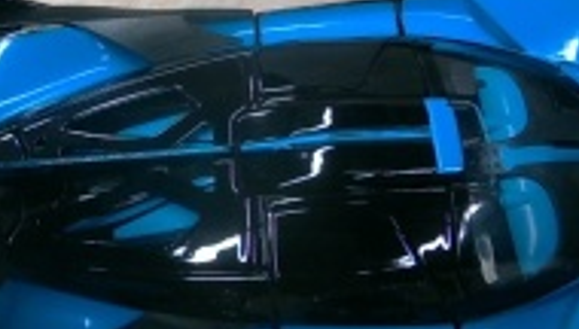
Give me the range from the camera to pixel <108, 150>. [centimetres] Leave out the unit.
8.8

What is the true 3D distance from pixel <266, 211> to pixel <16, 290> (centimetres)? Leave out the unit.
3.4

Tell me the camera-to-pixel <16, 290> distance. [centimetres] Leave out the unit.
8.5

